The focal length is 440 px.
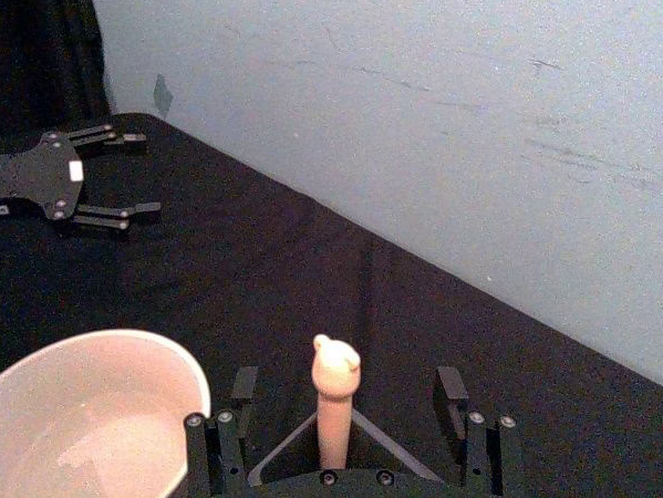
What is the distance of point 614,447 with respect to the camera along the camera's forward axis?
314 mm

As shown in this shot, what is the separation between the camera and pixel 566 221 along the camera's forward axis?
0.371 meters

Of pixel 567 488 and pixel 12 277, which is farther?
pixel 12 277

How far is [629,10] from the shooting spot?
0.286m

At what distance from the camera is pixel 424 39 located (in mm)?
390

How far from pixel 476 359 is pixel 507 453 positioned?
0.261 meters

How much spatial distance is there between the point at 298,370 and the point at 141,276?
196 millimetres

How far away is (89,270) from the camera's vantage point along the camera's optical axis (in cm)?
43.6

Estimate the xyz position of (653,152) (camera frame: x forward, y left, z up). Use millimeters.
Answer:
(309, -230, 69)

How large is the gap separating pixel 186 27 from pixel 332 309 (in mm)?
482

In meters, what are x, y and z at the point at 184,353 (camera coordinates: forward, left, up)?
(0.270, 0.091, -0.065)

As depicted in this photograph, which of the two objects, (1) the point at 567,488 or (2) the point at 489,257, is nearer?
(1) the point at 567,488

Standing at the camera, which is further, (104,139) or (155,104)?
(155,104)

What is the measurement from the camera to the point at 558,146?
35.1cm

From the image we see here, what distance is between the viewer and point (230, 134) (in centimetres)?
65.6

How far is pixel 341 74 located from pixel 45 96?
69.0 centimetres

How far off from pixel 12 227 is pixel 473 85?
0.509m

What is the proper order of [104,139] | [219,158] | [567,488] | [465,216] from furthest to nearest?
1. [219,158]
2. [465,216]
3. [104,139]
4. [567,488]

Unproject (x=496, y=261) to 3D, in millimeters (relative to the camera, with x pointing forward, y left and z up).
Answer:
(433, -164, -13)

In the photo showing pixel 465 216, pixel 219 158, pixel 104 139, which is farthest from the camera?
pixel 219 158

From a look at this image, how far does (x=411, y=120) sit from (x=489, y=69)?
0.092 metres

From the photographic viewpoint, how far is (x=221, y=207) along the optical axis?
0.548m

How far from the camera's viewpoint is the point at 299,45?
1.618 feet
